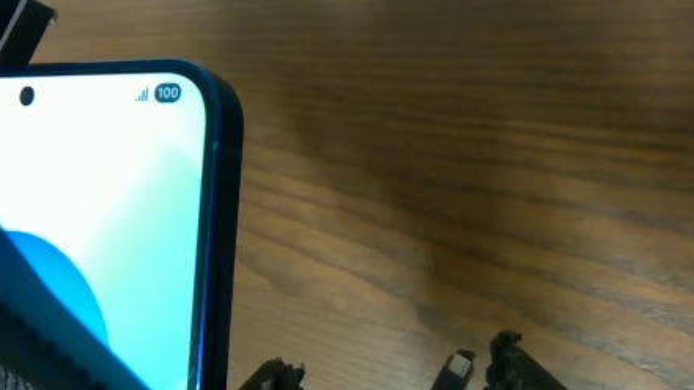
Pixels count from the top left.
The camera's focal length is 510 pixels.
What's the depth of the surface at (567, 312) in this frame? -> 18.2 centimetres from the camera.
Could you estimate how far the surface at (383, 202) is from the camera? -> Looks like 23.0 centimetres.
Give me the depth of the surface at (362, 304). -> The camera is 22.8 centimetres from the surface at (362, 304).
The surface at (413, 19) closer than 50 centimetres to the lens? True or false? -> True.
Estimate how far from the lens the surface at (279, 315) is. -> About 25.3 centimetres from the camera.
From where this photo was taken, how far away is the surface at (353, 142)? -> Maybe 24.3 centimetres.
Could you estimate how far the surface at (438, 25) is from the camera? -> That's 22.7 centimetres.
